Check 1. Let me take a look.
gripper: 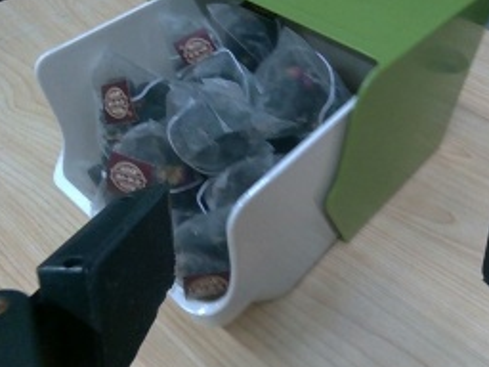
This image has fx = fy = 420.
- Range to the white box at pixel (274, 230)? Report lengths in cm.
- Roughly 16.9 centimeters.
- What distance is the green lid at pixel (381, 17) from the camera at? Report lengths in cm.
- Roughly 18.7 centimeters.
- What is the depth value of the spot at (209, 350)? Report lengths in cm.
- Roughly 21.9 centimeters.
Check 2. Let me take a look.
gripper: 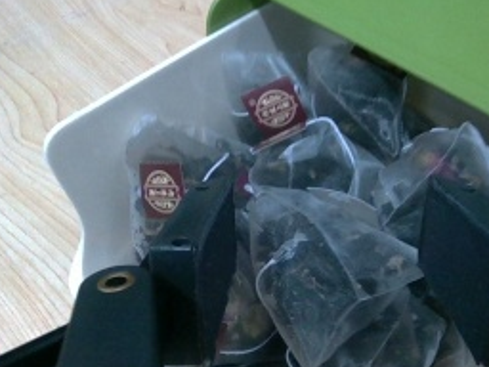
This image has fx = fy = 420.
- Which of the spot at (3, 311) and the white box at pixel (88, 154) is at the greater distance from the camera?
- The spot at (3, 311).
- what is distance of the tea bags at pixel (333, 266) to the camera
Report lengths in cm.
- Roughly 10.0 centimeters.
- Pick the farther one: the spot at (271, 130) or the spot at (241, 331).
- The spot at (271, 130).
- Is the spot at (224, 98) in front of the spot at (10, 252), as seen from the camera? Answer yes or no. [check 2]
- Yes.
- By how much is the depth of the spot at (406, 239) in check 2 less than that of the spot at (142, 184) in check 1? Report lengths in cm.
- 7.3 centimeters.
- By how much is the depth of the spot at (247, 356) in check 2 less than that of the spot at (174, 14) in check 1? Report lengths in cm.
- 11.8 centimeters.
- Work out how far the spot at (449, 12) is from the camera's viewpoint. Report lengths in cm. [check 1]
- Roughly 18.3 centimeters.
